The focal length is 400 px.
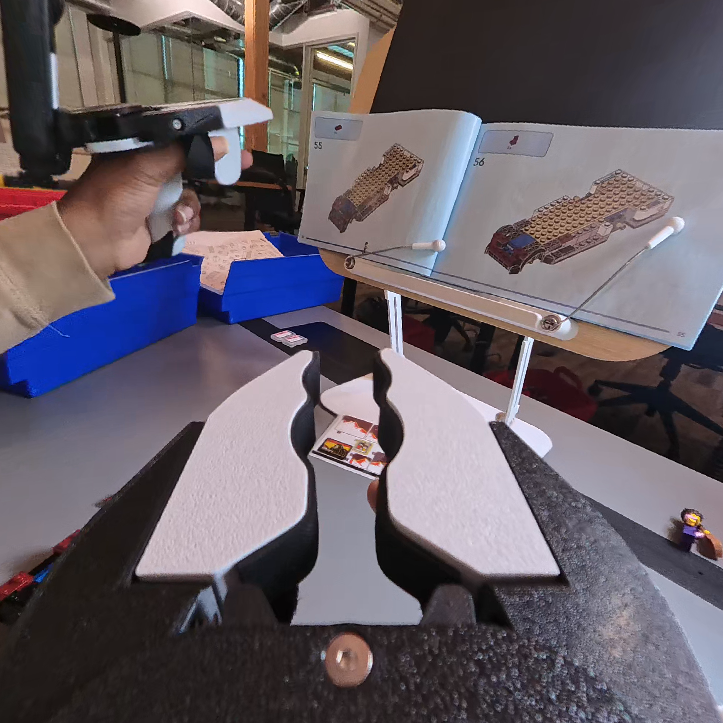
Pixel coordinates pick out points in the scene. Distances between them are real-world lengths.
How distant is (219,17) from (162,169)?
231.96 inches

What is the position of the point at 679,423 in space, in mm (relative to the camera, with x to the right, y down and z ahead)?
(1615, 330, 2090)

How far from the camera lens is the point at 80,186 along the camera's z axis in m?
0.291

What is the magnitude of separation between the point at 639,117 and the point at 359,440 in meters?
0.324

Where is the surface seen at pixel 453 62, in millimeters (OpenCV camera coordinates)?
(76, -250, 354)

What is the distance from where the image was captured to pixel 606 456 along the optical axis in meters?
0.432

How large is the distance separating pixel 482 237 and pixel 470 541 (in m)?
0.301

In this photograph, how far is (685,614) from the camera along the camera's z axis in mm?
267

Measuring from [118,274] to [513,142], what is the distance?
49.6 centimetres

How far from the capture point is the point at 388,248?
0.360m

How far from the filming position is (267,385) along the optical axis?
0.349 feet

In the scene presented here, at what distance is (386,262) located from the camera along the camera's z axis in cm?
36.2

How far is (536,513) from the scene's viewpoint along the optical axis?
7.3cm

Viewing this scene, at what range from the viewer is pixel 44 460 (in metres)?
0.309

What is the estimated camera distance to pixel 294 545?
0.222 feet

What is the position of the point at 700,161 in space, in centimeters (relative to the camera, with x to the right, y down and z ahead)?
(20.6, -12.1, 26.0)

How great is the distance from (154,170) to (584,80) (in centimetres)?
31.5
